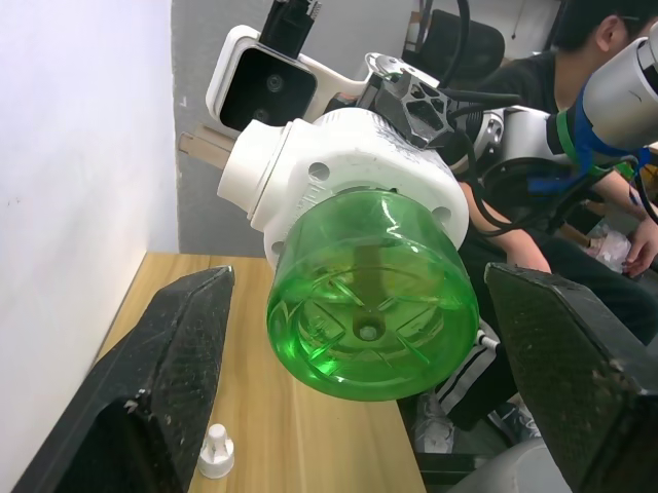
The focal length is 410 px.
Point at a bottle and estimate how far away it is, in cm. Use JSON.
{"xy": [369, 308], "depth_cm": 8.7}
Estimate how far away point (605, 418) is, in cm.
6.1
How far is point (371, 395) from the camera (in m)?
0.095
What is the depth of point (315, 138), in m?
0.121
